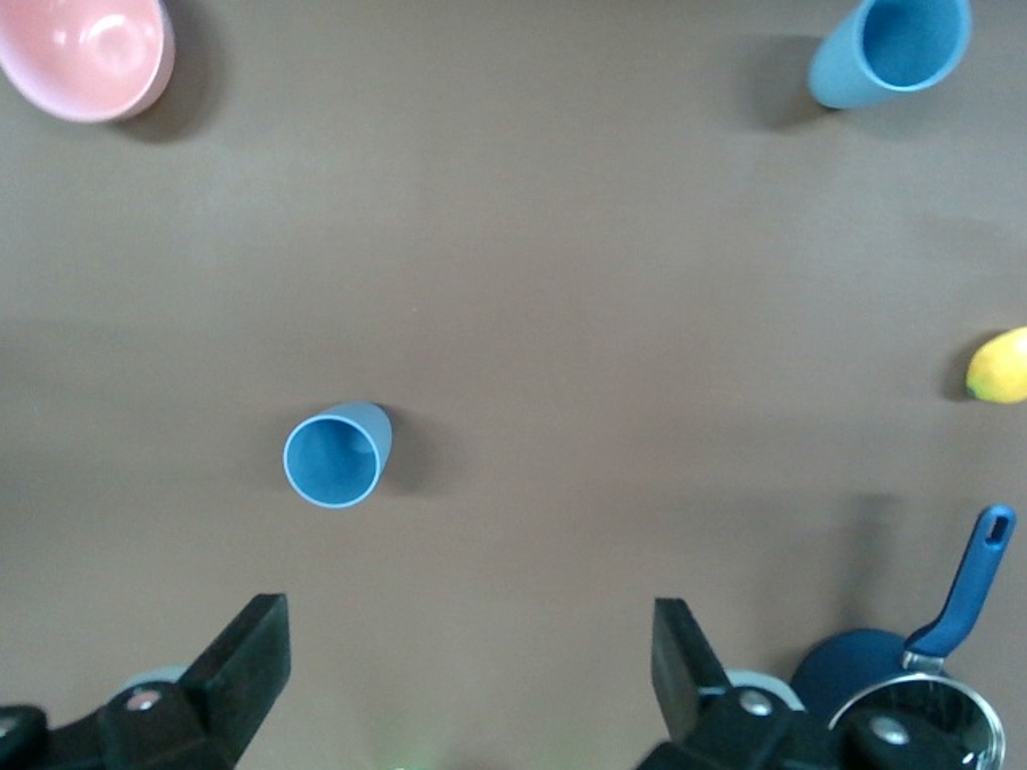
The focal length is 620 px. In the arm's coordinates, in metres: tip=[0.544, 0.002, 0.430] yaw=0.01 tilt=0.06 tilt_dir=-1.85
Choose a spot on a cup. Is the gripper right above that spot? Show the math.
Cup: at (337, 449)
Going straight down, the gripper lands at: (508, 372)
Gap right in the picture ≈ -0.160 m
Gap up in the picture ≈ -0.066 m
Picture right, in the arm's axes = (cos(yaw), sin(yaw)) = (cos(0.01), sin(0.01)) = (1.000, 0.010)
Picture up, in the arm's axes = (-sin(yaw), cos(yaw)) = (-0.010, 1.000)
Move = gap right * picture right + gap up * picture up = -0.160 * (1.000, 0.010) + (-0.066) * (-0.010, 1.000) = (-0.159, -0.068) m
New position = tip + move = (0.544, 0.002) + (-0.159, -0.068) = (0.385, -0.066) m
Length of the move = sqrt((-0.159)^2 + (-0.068)^2) = 0.173 m
Lined up (within 0.02 m)? 0.173 >= 0.02, so no
